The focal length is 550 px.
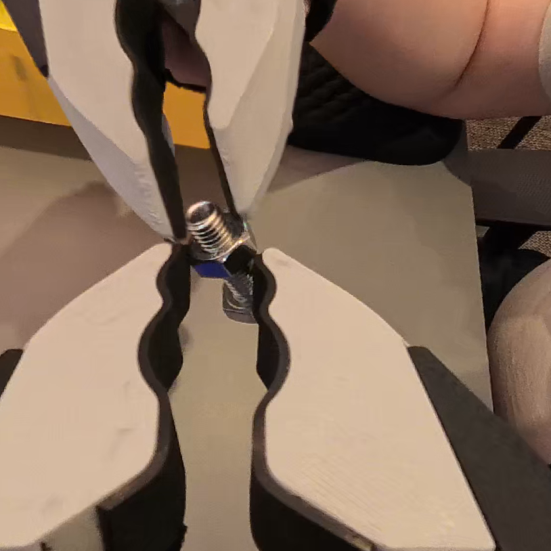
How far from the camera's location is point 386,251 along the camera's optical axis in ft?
1.392

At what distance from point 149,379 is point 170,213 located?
5.7 centimetres

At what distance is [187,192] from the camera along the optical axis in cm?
41.2

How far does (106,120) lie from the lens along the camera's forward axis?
133 mm

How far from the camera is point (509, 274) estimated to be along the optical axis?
1.913ft

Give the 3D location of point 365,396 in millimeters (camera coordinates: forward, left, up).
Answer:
(86, -14, -19)

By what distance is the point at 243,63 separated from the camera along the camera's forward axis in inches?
5.03

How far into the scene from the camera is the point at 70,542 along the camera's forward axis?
62 millimetres

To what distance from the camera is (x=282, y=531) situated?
0.071 metres

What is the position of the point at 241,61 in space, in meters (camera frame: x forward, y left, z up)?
(0.128, 0.008, 0.049)

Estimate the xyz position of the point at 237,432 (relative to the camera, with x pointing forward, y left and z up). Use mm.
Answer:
(348, 26, -102)

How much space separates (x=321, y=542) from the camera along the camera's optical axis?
6.7cm

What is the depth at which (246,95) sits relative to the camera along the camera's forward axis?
12.7cm
